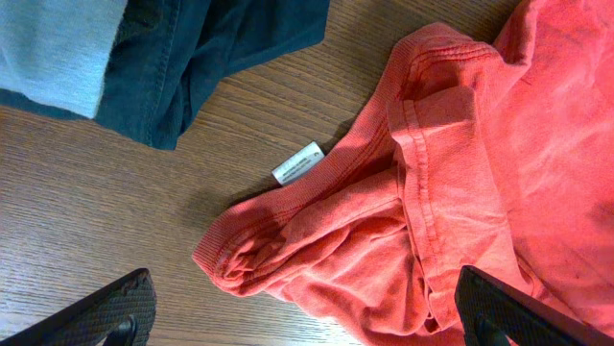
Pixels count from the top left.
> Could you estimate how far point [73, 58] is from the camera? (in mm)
101 millimetres
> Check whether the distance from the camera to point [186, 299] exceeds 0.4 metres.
No
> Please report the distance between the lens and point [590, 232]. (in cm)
26 centimetres
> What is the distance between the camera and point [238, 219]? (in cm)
19 centimetres
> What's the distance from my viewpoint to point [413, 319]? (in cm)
23 centimetres
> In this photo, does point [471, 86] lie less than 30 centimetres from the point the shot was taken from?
Yes
